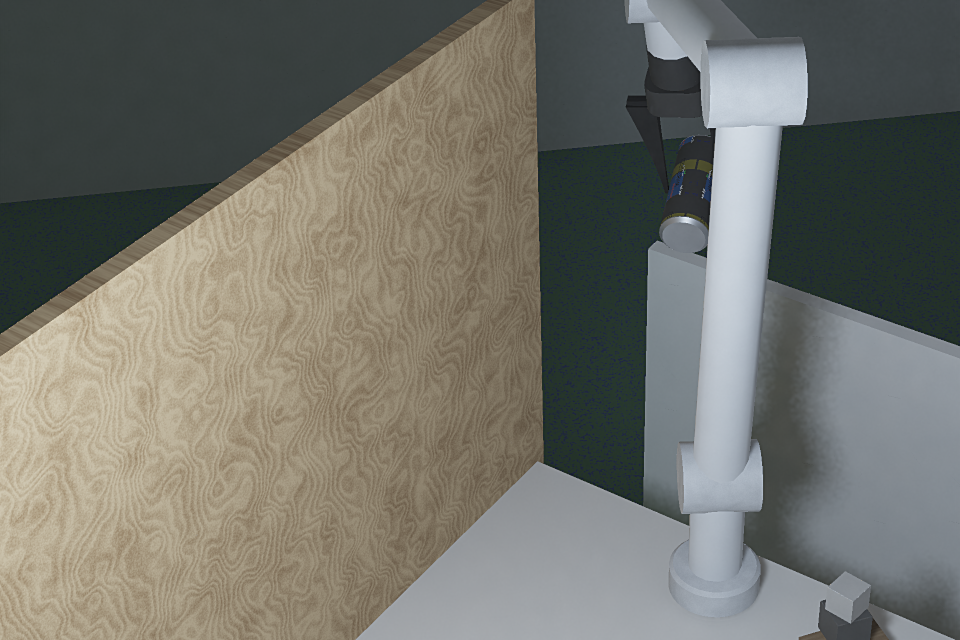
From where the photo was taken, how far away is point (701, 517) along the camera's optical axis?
1933 millimetres

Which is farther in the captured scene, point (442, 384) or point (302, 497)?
point (442, 384)

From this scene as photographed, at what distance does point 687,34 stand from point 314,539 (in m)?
0.587

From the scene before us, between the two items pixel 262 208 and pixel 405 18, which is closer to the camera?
pixel 262 208

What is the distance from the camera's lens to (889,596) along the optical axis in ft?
7.722

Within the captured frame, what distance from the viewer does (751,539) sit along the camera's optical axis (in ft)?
8.024

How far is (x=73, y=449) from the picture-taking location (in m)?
1.509

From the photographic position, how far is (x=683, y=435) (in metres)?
2.422

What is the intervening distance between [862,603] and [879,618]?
0.098m

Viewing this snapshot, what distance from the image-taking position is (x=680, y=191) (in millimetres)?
2038

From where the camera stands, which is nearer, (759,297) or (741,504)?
(759,297)

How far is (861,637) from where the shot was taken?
6.251 feet

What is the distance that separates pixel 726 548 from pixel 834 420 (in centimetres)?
36.8

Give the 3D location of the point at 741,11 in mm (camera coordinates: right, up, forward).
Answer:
(585, 690, 4370)

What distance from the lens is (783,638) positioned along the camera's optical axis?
1957mm

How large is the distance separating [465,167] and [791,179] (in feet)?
8.641

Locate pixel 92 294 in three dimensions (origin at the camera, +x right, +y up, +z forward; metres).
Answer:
(-0.291, 0.019, 1.468)
